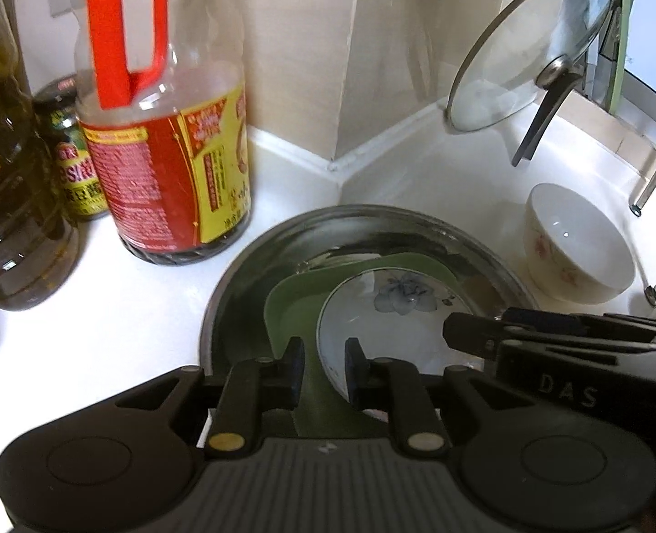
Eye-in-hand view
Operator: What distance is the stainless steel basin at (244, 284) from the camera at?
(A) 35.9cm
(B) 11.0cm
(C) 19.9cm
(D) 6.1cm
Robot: C
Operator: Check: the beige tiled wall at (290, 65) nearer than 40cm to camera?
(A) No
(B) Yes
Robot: B
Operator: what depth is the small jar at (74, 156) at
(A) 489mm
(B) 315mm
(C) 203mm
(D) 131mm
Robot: C
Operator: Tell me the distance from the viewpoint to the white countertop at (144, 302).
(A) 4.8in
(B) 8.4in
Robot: B
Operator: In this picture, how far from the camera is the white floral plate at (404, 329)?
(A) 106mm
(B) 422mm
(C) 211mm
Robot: C
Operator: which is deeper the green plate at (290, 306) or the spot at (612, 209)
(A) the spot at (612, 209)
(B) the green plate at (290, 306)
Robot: A
